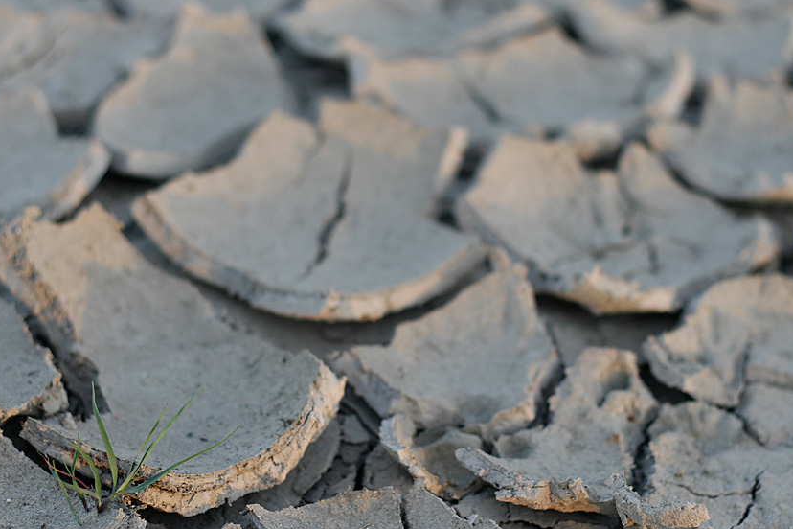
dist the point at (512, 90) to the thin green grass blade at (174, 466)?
31.0 cm.

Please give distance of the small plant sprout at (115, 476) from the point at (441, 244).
17.5 cm.

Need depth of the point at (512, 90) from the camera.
66.7 cm.

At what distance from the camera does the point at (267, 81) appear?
63.9 cm.

